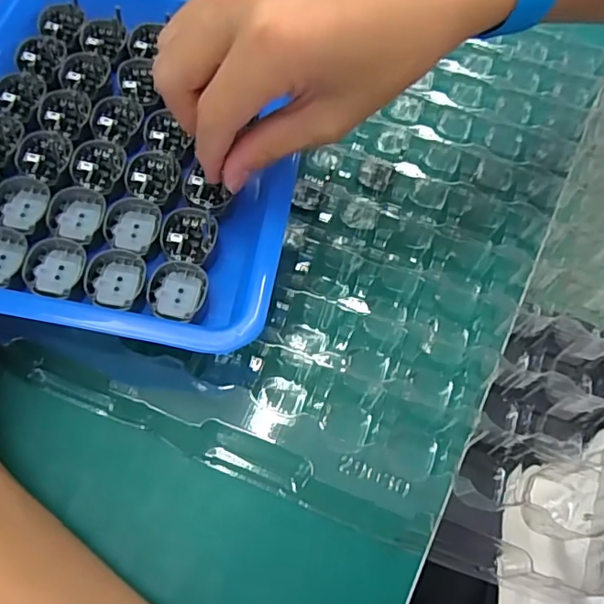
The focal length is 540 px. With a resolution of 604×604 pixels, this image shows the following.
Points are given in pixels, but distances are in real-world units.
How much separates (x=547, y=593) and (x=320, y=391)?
0.222 metres

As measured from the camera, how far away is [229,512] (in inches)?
9.03

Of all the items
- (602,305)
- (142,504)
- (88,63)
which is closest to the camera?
(142,504)

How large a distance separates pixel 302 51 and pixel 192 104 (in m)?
0.055

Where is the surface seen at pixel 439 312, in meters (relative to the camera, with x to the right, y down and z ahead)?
(0.071, 0.006, 0.284)

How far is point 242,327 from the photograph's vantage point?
217 mm

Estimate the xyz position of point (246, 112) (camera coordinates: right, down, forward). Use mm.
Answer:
(-21, -70, 204)

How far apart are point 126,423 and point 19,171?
13.0cm

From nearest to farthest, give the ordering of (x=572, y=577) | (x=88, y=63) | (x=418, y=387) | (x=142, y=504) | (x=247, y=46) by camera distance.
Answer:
(x=247, y=46) → (x=142, y=504) → (x=418, y=387) → (x=88, y=63) → (x=572, y=577)

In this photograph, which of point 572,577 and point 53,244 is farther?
point 572,577

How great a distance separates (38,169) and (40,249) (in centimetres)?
4.7

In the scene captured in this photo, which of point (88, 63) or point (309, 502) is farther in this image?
point (88, 63)

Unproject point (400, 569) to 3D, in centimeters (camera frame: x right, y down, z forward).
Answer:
(4.1, 11.3, 22.3)

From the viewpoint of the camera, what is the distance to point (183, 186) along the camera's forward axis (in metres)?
0.258

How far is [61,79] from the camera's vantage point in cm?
28.6

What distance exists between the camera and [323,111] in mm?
212

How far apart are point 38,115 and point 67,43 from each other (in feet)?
0.182

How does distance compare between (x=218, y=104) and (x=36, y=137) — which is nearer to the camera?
(x=218, y=104)

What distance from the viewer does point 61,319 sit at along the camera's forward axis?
0.684 ft

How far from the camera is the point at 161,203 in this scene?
254 millimetres

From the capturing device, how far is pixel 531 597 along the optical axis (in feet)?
1.115

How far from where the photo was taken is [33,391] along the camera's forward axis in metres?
0.241

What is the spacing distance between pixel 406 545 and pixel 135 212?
0.635 ft
